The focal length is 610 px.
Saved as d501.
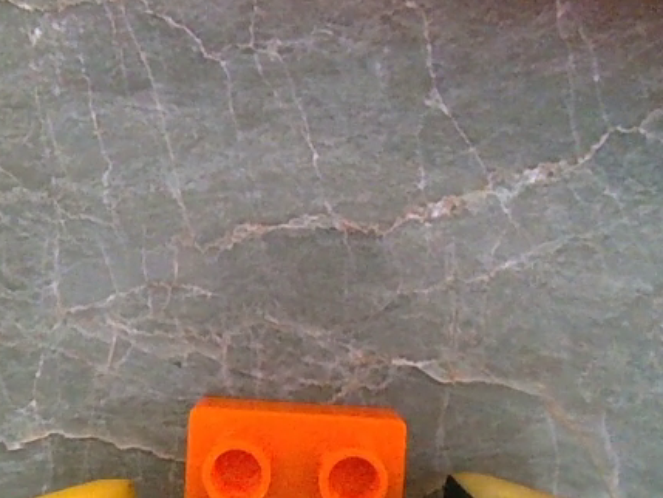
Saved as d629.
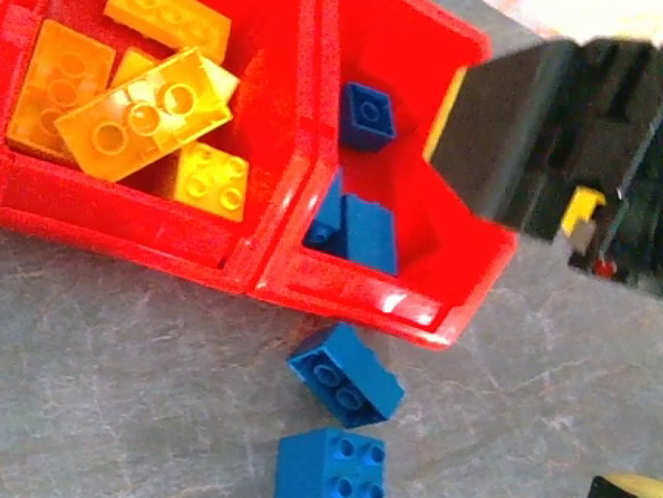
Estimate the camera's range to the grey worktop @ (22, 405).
21.9 centimeters.
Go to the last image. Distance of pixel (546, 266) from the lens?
46.4 centimeters.
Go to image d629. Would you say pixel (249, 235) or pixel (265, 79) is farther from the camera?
Pixel (265, 79).
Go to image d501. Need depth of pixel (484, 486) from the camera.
8.5 centimeters.
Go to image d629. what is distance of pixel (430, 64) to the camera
37.4 centimeters.
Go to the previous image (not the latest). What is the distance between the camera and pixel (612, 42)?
10.3 centimeters.
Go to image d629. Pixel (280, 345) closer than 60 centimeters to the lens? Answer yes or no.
Yes.
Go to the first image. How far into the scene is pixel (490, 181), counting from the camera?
10.0 centimeters.
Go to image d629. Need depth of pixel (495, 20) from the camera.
56.6 centimeters.
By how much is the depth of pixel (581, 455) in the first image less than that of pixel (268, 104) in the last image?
18.0 centimeters.
